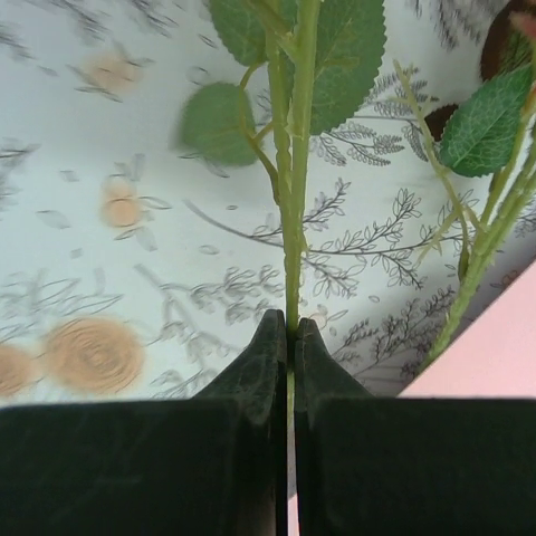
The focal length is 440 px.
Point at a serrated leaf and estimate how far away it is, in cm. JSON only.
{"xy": [477, 140], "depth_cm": 15.1}
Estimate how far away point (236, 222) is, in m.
0.174
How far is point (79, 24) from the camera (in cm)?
14.0
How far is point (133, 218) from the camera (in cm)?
16.6
